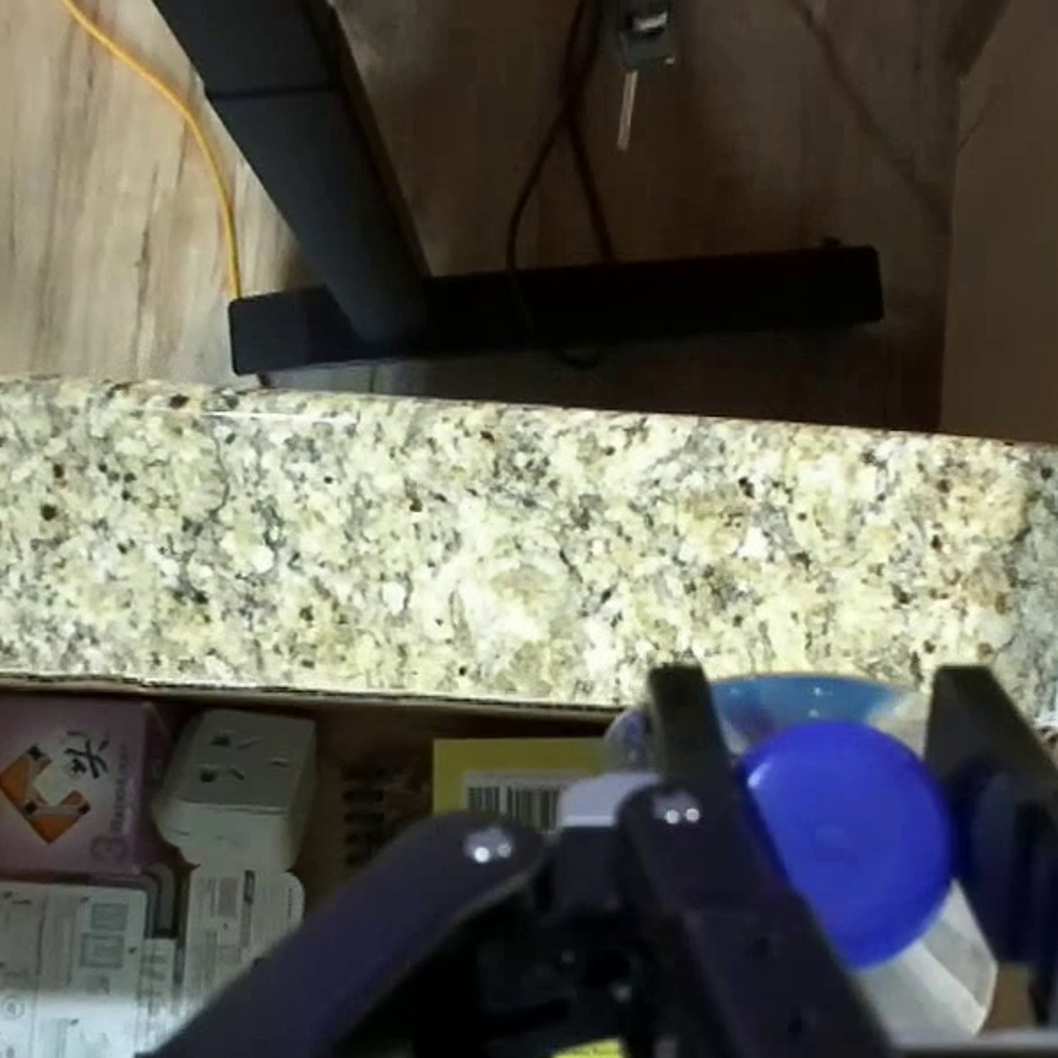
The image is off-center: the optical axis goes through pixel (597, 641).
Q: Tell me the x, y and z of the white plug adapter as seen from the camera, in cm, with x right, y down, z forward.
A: [-13.2, 4.7, 47.9]
